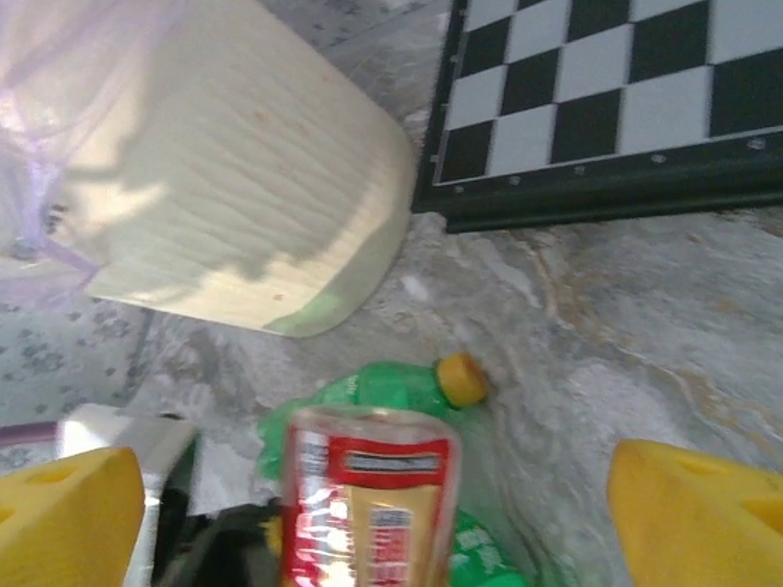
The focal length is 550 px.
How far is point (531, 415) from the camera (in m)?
0.310
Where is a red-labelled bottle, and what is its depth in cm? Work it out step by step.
Pixel: (368, 495)
Edges: (282, 503), (456, 503)
Size in the image = 456 - 282 = 174 px
True size ~ 5.7 cm
Depth = focal length * true size / size in the image = 550 * 5.7 / 174 = 18.0 cm
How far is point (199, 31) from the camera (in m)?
0.290
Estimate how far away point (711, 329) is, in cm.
26.1
